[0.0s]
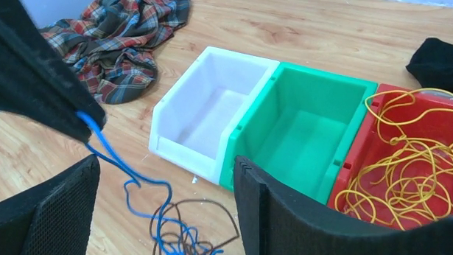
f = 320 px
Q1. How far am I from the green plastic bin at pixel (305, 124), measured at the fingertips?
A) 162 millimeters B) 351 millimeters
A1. B

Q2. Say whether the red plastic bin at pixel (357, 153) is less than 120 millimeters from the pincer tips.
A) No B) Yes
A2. A

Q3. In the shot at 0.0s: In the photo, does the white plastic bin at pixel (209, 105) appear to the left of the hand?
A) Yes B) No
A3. B

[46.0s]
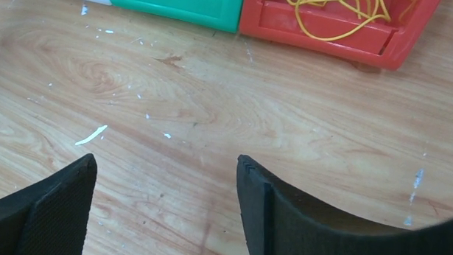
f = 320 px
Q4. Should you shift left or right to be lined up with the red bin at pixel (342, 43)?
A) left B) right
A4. B

